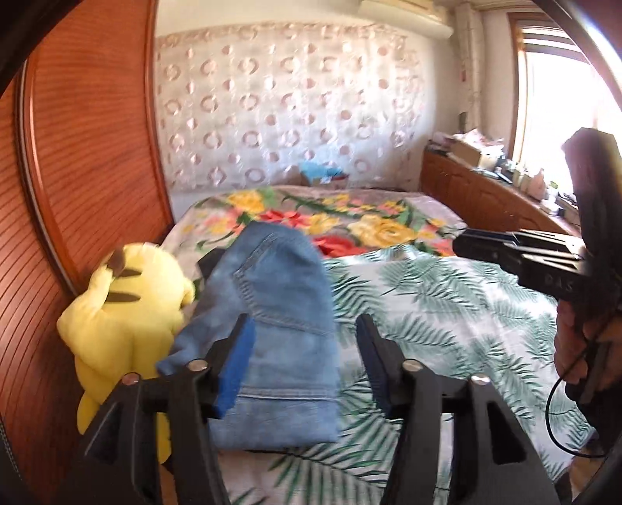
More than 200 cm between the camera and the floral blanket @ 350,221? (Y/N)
N
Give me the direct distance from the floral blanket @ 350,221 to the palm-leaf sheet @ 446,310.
79.9 cm
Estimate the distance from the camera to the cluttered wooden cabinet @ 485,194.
126.6 cm
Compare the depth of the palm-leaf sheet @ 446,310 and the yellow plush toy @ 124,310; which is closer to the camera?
The palm-leaf sheet
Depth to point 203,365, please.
7.4 cm
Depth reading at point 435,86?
149.8 cm
